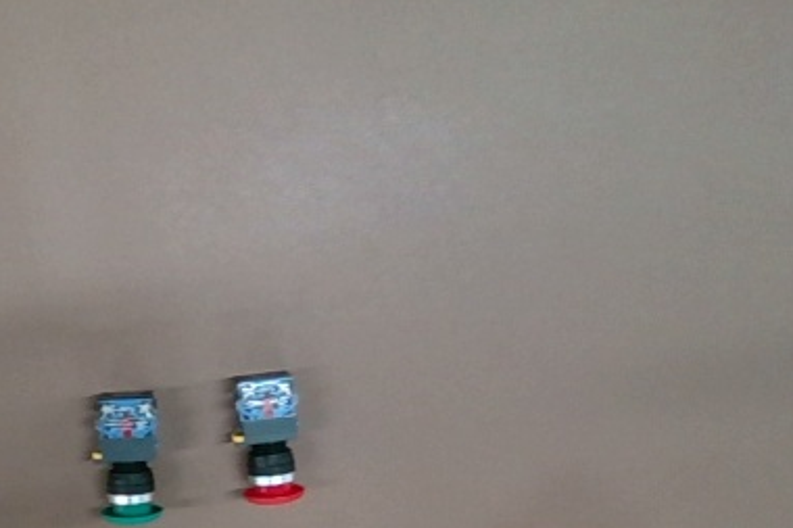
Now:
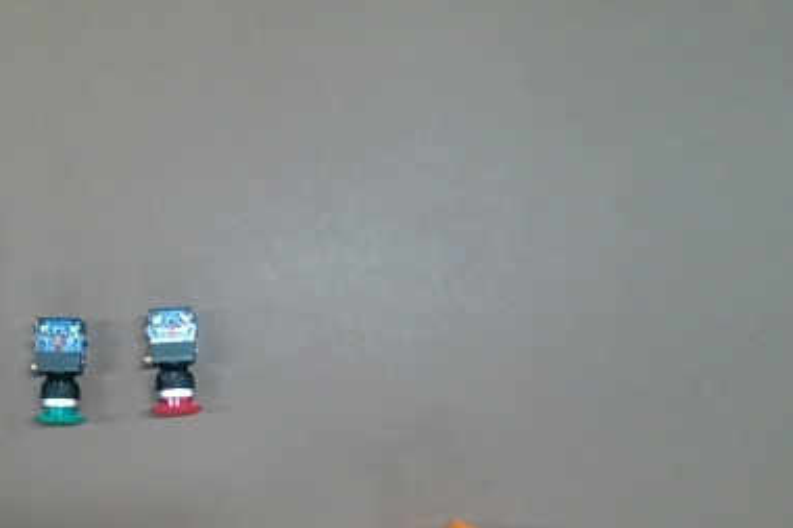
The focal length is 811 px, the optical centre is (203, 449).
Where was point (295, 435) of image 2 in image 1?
[410, 507]
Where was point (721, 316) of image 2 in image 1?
out of view
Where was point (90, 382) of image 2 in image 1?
[165, 464]
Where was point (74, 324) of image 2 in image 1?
[143, 402]
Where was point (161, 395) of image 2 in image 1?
[256, 480]
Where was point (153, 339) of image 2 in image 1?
[244, 415]
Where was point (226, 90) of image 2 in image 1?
[320, 85]
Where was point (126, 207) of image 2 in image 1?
[197, 244]
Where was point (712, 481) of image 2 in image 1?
out of view
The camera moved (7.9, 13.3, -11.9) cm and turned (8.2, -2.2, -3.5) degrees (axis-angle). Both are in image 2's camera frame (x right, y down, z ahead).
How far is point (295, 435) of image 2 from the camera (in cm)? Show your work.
Same point in image 1: (410, 507)
Lens distortion: small
Corrected for the turn = (410, 507) rotated by (-8.2, 2.2, 3.5) degrees = (441, 641)
Parallax in y = 641 - 435 = 206 px
Pixels from centre = 641 - 449 = 192 px
Depth = (focal length * move down - pixels from centre * move ahead) / parallax = (811 * 13.3 - 192 * (-11.9)) / 206 = (10786.3 - (-2284.8)) / 206 = 13071.1 / 206 = 63.5 cm
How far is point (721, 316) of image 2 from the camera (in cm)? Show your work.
Same point in image 1: out of view, so can't triangulate
Depth: about 61.5 cm
